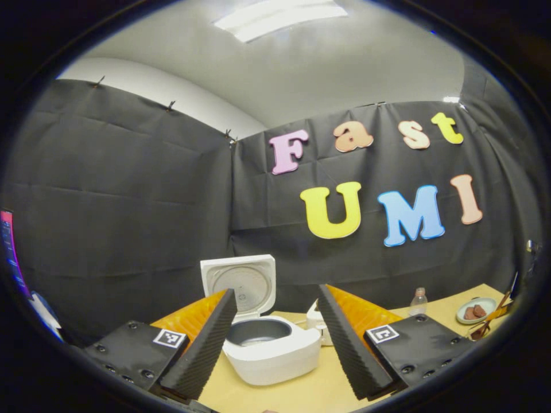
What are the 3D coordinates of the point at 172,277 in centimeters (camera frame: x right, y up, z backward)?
(-54.5, -42.6, -79.5)

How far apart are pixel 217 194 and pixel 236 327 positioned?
3.243 feet

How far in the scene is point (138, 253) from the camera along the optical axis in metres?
0.675

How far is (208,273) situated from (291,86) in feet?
8.898

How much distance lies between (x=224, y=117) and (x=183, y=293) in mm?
2486

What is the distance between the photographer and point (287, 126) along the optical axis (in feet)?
4.236

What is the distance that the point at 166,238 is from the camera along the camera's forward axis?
840 mm

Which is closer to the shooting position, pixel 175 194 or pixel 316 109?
pixel 175 194

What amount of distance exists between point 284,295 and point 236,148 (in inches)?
52.61

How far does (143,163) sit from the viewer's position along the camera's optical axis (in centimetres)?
79.4

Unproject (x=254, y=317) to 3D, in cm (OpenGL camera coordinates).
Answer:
(-7.6, -47.0, -56.6)

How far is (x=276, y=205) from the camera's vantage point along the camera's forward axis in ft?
3.738

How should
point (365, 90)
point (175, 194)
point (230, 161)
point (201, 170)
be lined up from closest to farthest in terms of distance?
point (175, 194)
point (201, 170)
point (230, 161)
point (365, 90)

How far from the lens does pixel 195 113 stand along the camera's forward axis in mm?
1827

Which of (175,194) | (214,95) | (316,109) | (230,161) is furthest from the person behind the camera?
(316,109)

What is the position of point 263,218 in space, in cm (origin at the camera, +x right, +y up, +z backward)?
(-7.5, -8.9, -116.0)

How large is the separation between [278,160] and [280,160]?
0.061 ft

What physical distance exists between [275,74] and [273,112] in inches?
35.99

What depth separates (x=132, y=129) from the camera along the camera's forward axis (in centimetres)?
72.8

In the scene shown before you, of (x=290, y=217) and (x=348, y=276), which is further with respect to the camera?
(x=290, y=217)

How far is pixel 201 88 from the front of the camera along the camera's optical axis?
1963 mm

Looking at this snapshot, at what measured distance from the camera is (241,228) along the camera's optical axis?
1.228 meters

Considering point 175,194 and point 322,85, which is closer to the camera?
point 175,194
